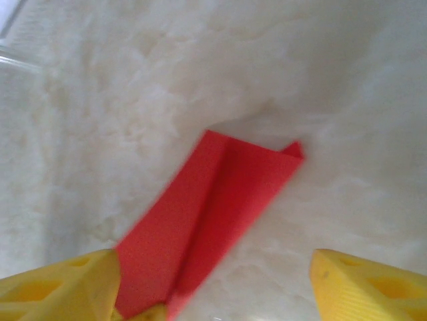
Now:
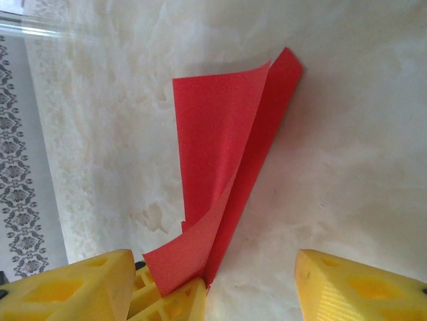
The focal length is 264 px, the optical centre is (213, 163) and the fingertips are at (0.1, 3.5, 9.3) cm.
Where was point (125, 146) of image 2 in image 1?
[89, 169]
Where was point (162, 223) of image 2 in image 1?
[113, 233]
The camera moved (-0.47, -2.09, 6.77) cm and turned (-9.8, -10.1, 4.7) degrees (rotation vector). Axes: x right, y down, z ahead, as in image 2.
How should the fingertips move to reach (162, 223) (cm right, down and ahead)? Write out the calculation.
In image 1: (113, 233)
Lens distortion: small
With the camera's turn undone = (113, 233) rotated by (9.8, 10.1, -4.7) degrees = (169, 190)
Shift in y = 190 − 223 = -33 px
Pixels from centre = 190 − 163 = 27 px
Depth = (focal length × move down − pixels from centre × move ahead) / shift = (264 × (-2.09) − 27 × 6.77) / (-33) = (-551.76 − 182.79) / (-33) = -734.55 / (-33) = 22.3 cm
Right of the camera = (x − centre x) × depth / focal length = (162 − 213) × 22.3 / 264 = -4.3 cm
Down from the camera = (y − centre y) × depth / focal length = (223 − 163) × 22.3 / 264 = 5.1 cm
From the fingertips = (right, down, depth) − fingertips = (-4.3, 5.1, 22.3) − (0.1, 3.5, 9.3) = (-4.4, 1.6, 13.0) cm
Would the fingertips close on that exact spot? no
